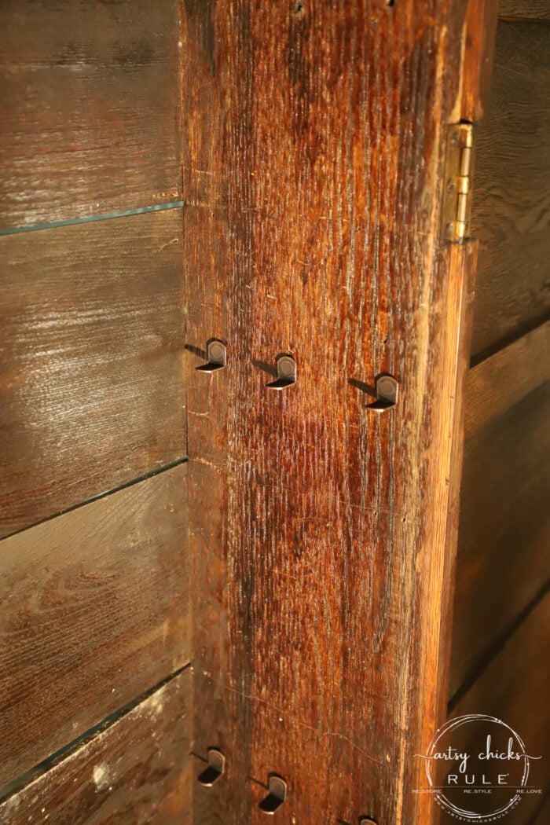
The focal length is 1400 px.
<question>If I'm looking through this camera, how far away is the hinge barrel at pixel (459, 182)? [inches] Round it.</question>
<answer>28 in</answer>
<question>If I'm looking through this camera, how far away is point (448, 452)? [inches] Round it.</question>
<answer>30 in</answer>
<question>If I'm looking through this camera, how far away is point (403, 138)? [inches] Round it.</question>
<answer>28 in</answer>
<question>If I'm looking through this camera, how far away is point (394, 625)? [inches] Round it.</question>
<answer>31 in</answer>
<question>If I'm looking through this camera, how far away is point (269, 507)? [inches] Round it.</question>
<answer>33 in</answer>
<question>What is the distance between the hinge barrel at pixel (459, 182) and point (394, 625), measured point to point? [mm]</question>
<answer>254 mm</answer>
